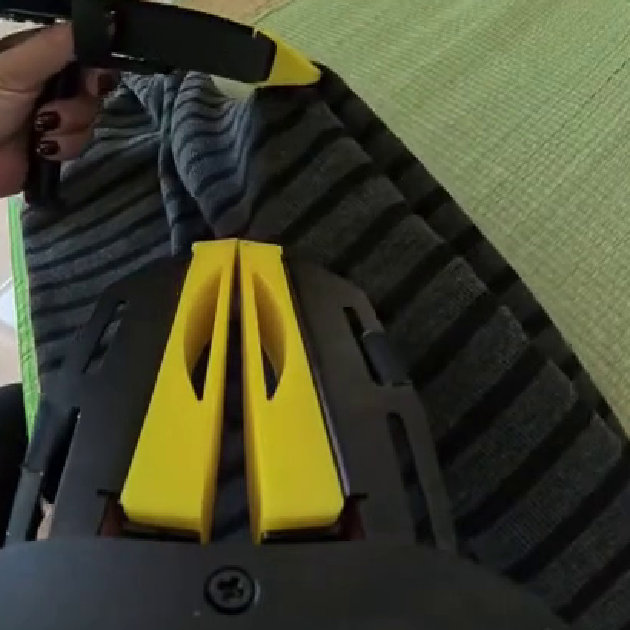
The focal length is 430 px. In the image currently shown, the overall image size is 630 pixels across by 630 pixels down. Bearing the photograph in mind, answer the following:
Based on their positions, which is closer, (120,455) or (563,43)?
(120,455)

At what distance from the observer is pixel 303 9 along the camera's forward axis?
49.4cm

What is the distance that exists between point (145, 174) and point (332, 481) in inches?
15.03

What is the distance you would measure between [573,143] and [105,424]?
0.351m

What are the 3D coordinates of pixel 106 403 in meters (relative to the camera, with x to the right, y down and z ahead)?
(-0.037, 0.017, 0.072)

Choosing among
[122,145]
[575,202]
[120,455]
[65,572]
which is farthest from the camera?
[122,145]

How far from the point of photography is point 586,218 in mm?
262

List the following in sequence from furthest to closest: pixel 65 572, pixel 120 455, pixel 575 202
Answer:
pixel 575 202 → pixel 120 455 → pixel 65 572

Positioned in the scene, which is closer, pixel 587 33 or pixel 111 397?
pixel 111 397

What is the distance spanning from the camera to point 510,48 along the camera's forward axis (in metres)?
0.347

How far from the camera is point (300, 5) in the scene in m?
0.503

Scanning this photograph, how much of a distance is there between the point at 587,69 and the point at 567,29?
6.8cm

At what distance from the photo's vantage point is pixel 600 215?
260 millimetres

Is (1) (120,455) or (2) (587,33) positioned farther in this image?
(2) (587,33)

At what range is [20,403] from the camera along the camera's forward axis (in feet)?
1.116

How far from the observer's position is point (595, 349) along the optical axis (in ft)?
0.757

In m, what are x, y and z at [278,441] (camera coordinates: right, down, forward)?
(-0.006, 0.022, 0.073)

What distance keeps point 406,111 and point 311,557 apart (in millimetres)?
373

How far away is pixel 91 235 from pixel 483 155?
0.345 metres

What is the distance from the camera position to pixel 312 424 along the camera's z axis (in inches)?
3.01

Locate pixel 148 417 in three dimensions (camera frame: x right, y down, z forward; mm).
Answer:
(-28, 18, 71)

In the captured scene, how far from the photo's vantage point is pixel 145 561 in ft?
0.160

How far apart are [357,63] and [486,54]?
0.133 metres
